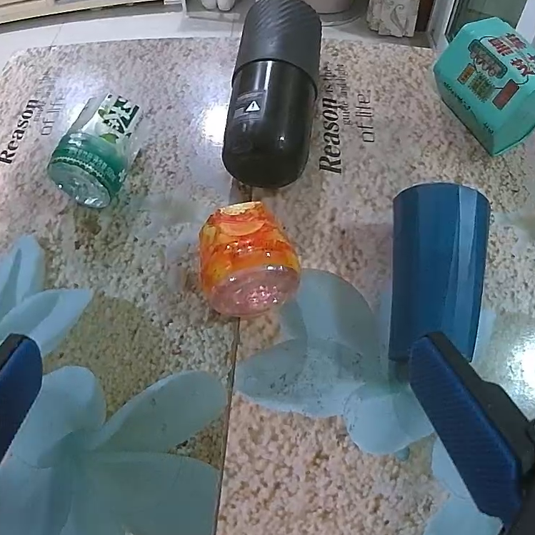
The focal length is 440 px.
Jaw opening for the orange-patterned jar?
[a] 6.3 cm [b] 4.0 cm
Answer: a
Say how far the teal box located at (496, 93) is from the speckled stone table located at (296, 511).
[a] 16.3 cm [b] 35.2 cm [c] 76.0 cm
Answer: b
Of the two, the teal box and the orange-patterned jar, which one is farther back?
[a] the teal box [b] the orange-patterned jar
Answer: a
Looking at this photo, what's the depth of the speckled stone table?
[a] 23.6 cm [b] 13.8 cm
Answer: a
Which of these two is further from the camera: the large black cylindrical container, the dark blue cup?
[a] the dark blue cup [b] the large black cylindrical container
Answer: b
